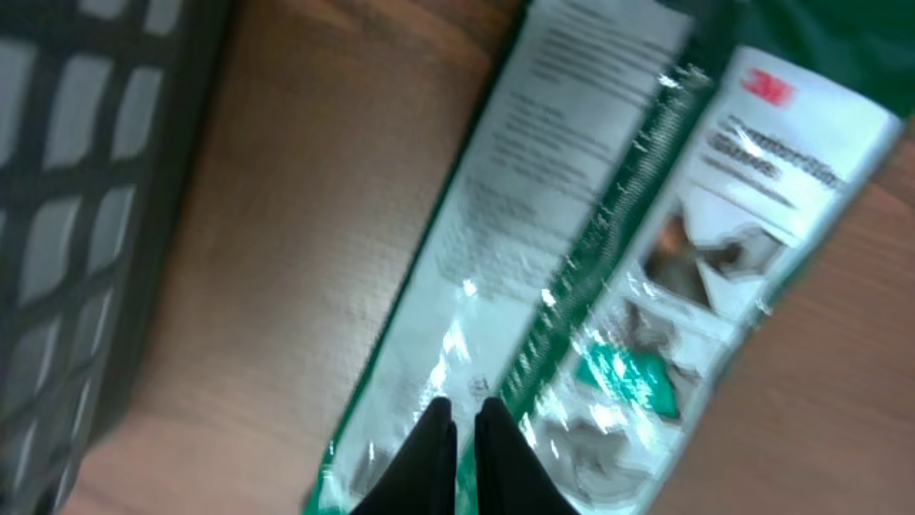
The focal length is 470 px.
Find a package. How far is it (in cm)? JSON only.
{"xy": [688, 129], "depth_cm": 16.0}
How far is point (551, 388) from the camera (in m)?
0.18
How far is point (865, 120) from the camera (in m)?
0.16
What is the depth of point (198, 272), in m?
0.20
